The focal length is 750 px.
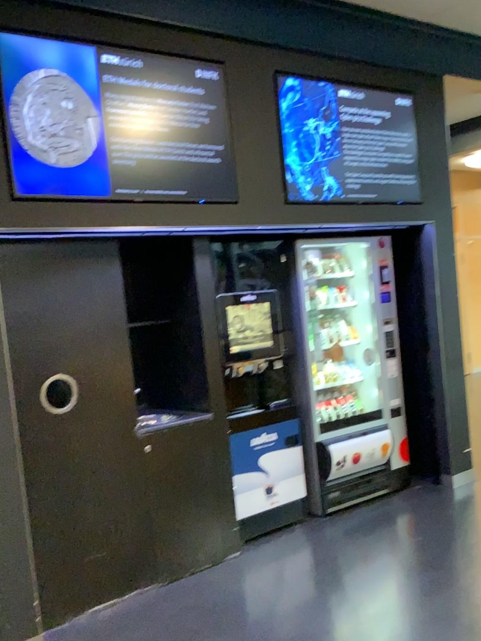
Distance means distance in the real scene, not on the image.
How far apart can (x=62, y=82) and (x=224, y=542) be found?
258 centimetres

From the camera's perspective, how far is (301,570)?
3.95 meters

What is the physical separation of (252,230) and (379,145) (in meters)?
1.25

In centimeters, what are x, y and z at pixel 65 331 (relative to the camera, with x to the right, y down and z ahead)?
(-85, 6, 364)

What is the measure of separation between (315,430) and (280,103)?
6.77 ft

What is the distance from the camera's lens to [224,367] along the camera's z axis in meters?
4.31

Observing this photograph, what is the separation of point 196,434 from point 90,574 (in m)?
0.92

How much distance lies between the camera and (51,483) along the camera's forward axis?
3.55m

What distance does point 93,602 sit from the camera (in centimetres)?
366

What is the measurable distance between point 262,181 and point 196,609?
90.4 inches

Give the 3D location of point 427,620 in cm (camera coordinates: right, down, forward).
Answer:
(82, 130, 319)

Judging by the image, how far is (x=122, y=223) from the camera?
362cm

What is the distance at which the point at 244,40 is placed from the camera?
4203 millimetres

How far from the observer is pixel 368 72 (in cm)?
475

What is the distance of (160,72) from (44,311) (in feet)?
4.40

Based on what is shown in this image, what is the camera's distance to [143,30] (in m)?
3.75

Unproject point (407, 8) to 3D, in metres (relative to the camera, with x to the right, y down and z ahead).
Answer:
(1.01, -1.88, 4.59)

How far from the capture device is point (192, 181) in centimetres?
392
